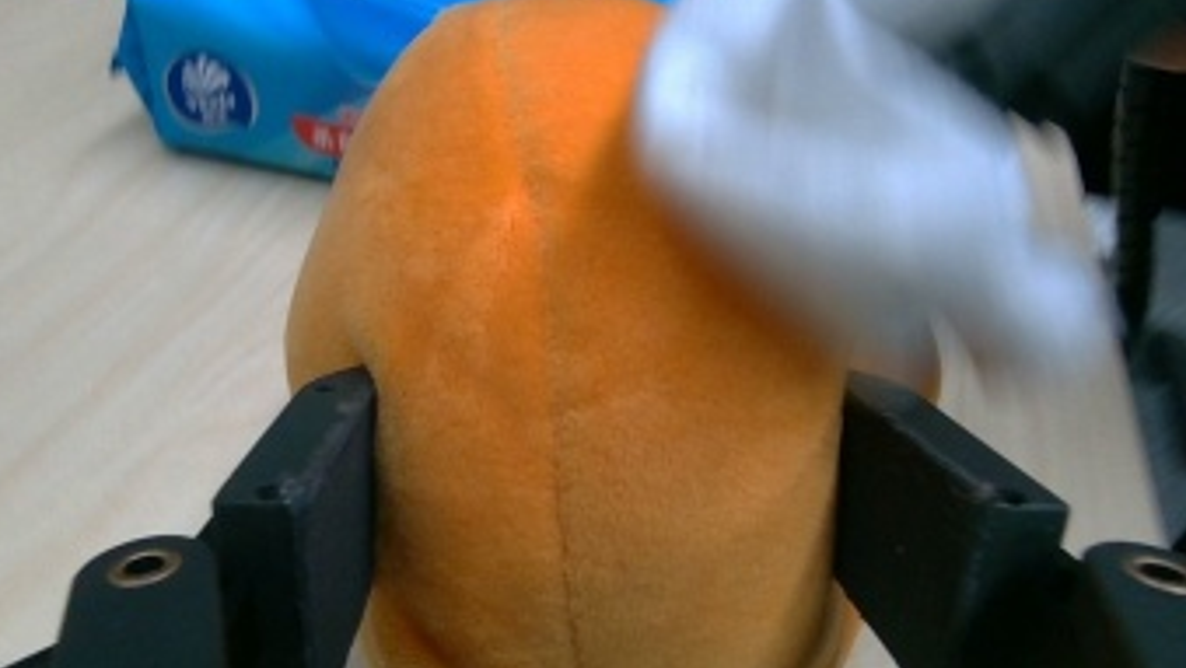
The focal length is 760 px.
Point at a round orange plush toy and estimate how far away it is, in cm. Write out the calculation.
Position in the image: (610, 620)
Opposite edges: (380, 451), (804, 332)
Apparent span = √((804 − 380)² + (451 − 332)²) = 440 px
True span ≈ 4.8 cm
Depth = focal length × true span ÷ apparent span = 760 × 4.8 ÷ 440 = 8.3 cm
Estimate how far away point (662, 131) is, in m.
0.066
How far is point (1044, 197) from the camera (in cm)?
31.6
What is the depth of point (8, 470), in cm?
19.2
